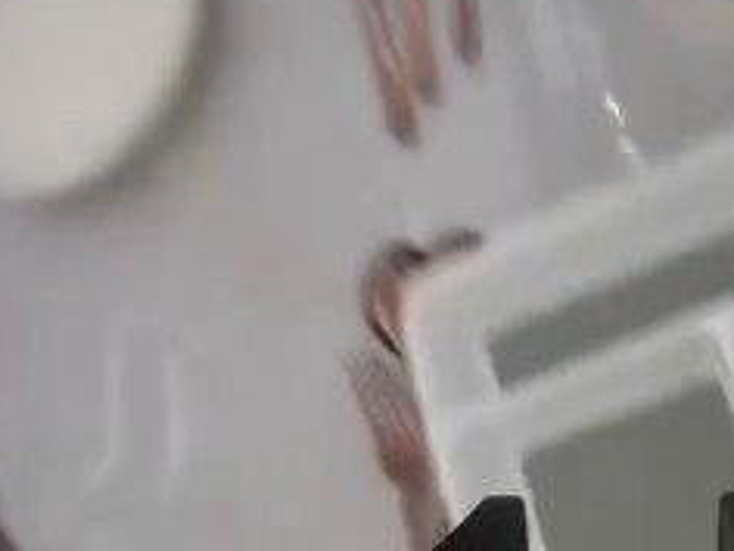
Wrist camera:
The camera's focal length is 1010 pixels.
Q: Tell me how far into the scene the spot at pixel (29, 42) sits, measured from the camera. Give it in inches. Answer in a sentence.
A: Along the camera's viewing axis, the spot at pixel (29, 42) is 25.8 inches out.
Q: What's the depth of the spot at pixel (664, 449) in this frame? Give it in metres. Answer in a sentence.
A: The spot at pixel (664, 449) has a depth from the camera of 0.405 metres.
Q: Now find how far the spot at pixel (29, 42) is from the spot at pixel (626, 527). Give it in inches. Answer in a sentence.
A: The distance of the spot at pixel (626, 527) from the spot at pixel (29, 42) is about 18.2 inches.
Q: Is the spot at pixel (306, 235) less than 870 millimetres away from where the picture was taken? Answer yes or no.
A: Yes
